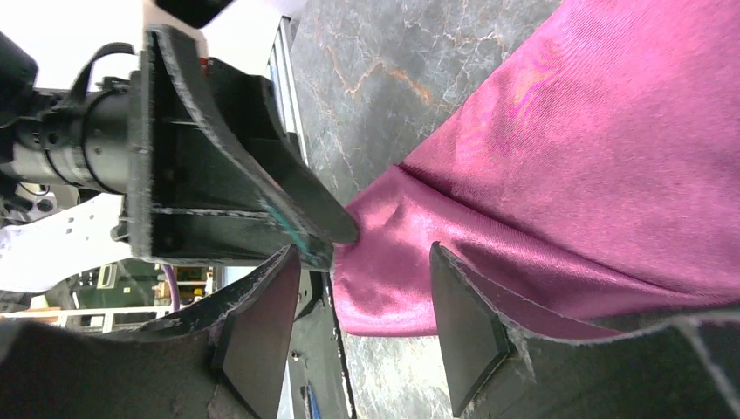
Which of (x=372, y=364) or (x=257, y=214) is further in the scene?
(x=372, y=364)

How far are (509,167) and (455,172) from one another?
28 mm

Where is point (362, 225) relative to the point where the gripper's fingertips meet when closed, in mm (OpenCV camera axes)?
(-2, -8, 79)

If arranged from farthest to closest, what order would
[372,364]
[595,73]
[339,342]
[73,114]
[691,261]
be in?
1. [339,342]
2. [372,364]
3. [73,114]
4. [595,73]
5. [691,261]

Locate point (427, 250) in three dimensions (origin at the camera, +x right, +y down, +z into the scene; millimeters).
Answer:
(28, 18, 178)

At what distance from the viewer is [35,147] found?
0.19m

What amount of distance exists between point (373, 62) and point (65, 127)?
0.19 metres

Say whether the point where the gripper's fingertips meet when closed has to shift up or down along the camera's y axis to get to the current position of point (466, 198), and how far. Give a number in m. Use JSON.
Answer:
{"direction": "up", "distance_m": 0.022}

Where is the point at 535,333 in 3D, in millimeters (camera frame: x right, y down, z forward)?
(29, 21, 65)

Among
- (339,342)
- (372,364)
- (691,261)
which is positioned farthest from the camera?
(339,342)

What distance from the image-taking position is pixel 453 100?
19.2 cm

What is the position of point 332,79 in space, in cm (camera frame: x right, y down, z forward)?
(-3.2, -11.9, 34.1)

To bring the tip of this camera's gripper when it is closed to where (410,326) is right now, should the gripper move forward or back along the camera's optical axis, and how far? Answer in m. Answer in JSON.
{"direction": "forward", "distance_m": 0.039}

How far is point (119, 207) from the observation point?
31.5 centimetres

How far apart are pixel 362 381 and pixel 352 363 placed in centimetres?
1.7

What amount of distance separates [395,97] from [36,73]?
0.19 m

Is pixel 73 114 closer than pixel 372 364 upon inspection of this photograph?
Yes

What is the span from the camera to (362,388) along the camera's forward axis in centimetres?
25.2

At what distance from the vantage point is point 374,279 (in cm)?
21.1

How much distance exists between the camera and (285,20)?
0.52 metres

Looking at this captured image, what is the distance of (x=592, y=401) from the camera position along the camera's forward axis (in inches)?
1.87

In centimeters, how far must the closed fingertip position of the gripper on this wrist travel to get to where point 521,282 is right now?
6.0

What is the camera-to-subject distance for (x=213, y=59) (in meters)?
0.20

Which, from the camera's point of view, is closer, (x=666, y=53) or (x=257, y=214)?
(x=666, y=53)

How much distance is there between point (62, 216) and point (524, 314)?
1.342 feet

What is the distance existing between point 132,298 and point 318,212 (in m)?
3.73

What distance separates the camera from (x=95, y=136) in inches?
7.45
